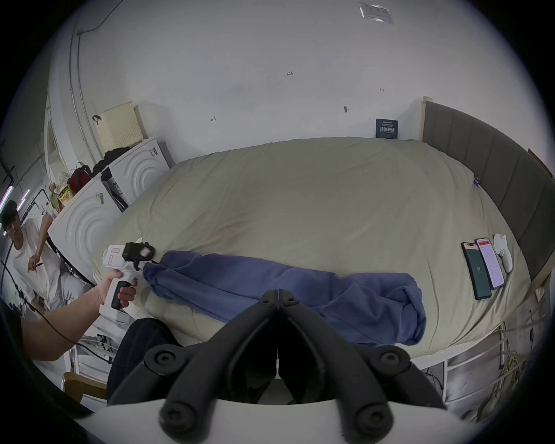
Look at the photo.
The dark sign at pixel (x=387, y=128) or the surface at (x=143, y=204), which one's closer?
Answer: surface at (x=143, y=204)
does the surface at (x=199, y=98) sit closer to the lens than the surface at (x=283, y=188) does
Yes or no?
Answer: No.
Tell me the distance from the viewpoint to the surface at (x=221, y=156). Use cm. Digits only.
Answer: 104.2
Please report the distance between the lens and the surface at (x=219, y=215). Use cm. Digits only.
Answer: 51.6
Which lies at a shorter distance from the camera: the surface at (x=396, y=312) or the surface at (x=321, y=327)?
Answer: surface at (x=321, y=327)
